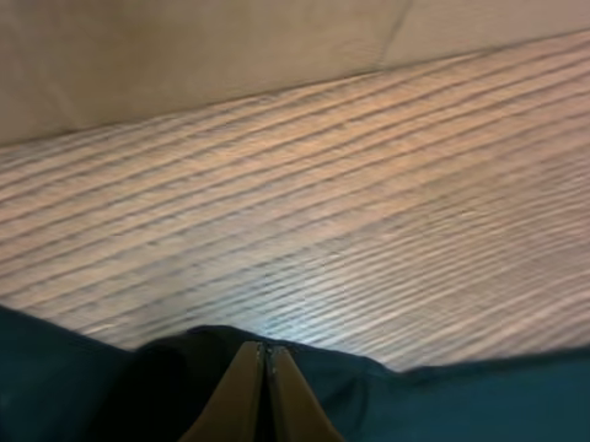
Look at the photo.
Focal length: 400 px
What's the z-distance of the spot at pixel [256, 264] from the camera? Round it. About 0.16 metres from the camera.
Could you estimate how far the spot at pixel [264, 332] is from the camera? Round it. Its depth is about 0.15 metres.
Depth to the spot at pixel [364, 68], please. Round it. I'd estimate 0.19 metres.
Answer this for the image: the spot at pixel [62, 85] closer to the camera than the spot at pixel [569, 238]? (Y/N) Y
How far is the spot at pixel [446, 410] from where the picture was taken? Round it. Close to 0.15 metres.
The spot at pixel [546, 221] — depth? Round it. I'd say 0.19 metres.
